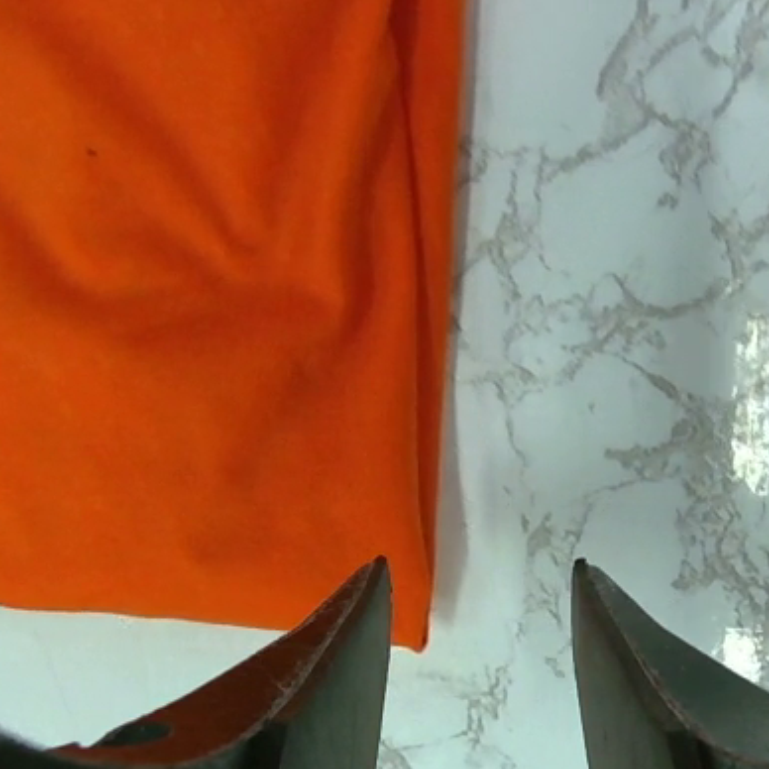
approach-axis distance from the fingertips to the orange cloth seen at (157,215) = 71 mm
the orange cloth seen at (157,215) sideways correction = 70 mm left
